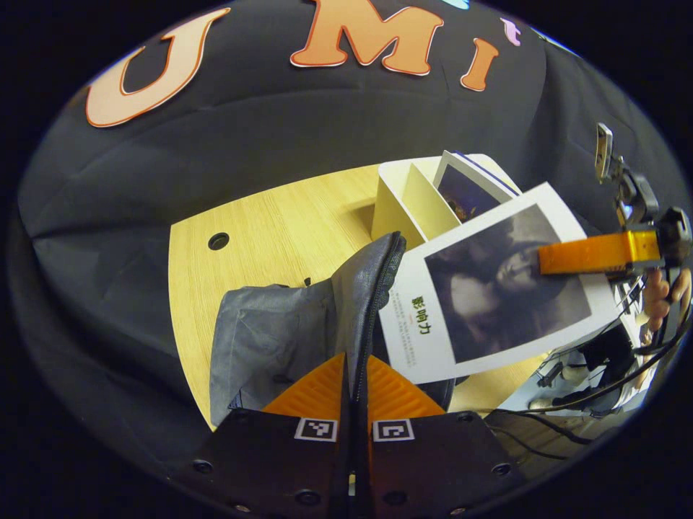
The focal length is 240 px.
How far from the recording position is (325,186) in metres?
0.63

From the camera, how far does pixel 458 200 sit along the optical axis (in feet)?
1.24

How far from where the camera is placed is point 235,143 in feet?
1.39

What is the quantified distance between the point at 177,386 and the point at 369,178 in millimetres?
933

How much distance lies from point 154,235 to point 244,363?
0.51 metres

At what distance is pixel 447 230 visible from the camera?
38.8cm

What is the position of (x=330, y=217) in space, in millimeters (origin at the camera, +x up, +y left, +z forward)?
(117, 40, 554)

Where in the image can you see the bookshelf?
[400,198]

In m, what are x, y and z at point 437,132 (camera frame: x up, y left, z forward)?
(0.477, -0.293, 0.607)

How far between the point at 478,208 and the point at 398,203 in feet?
0.47

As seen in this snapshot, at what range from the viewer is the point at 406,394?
0.09 metres

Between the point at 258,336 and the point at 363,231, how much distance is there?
1.123 feet

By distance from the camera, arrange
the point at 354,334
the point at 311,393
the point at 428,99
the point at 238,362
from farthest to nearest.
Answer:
1. the point at 428,99
2. the point at 238,362
3. the point at 354,334
4. the point at 311,393

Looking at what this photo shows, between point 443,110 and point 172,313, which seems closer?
point 172,313

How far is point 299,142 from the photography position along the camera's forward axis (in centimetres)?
51.0

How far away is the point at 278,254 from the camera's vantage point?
0.48m

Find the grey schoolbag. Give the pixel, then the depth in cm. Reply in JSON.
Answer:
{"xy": [273, 331], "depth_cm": 34.0}

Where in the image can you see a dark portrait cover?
(497, 289)

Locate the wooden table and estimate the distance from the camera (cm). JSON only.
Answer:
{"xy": [266, 231], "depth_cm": 52.3}

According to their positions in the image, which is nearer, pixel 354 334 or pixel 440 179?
pixel 354 334

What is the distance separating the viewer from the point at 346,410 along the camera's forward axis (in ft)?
0.26
